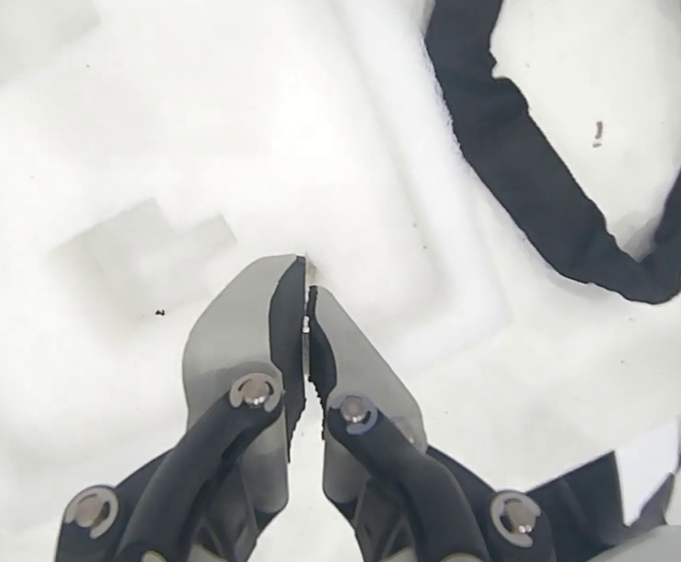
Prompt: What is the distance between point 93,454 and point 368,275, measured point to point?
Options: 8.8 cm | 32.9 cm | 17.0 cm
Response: 17.0 cm

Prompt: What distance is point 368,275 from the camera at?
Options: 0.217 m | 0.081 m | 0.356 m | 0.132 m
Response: 0.217 m

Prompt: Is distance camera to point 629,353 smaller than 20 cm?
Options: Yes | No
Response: No

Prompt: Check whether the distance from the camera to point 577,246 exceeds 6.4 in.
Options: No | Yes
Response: Yes

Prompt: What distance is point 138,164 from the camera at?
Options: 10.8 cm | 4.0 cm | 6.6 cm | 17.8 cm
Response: 17.8 cm

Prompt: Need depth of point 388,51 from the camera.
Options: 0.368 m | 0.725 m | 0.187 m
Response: 0.187 m

